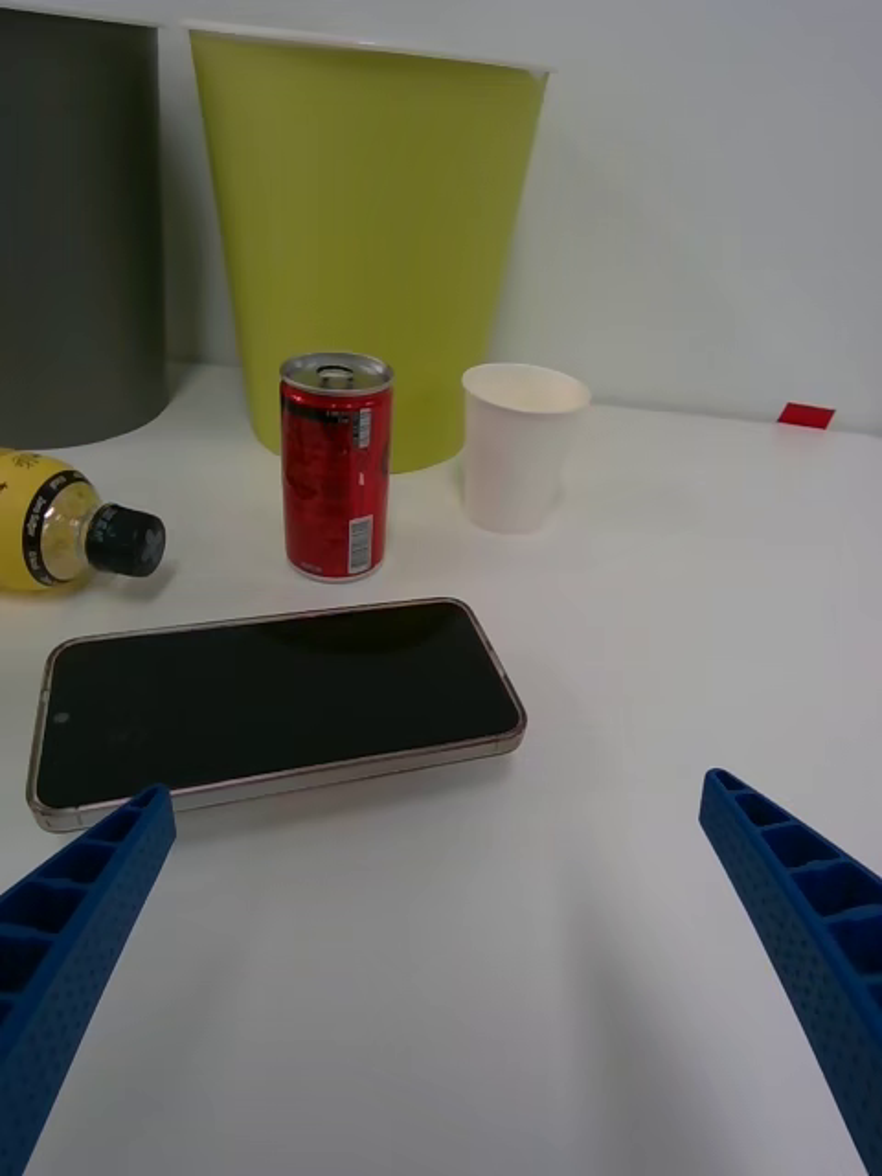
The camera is 22 centimeters above the tabletop.
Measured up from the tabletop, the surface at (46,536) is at 4 centimeters.
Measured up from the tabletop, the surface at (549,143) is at 19 centimeters.
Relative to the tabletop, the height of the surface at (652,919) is 0 centimeters.
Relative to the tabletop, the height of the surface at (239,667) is 4 centimeters.
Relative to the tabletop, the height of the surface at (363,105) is 20 centimeters.
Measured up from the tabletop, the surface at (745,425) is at 0 centimeters.
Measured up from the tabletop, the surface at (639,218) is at 14 centimeters.
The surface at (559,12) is 26 centimeters above the tabletop.
